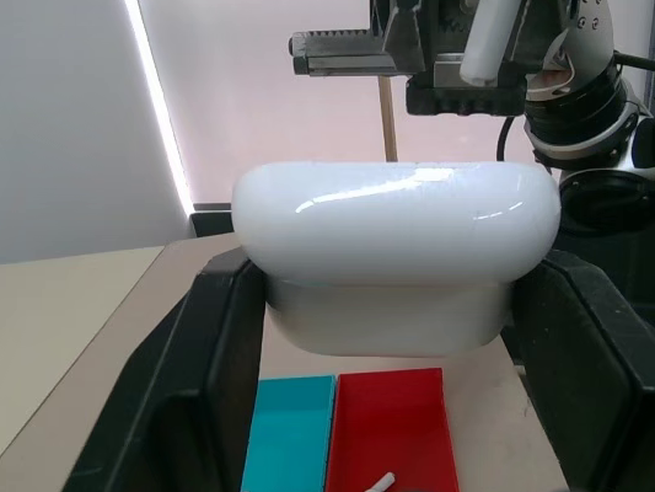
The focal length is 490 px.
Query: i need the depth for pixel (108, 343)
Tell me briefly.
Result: Looks like 51.7 centimetres.
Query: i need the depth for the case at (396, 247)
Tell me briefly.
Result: Looks like 7.6 centimetres.
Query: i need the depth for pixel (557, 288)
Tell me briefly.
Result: Looks like 7.5 centimetres.
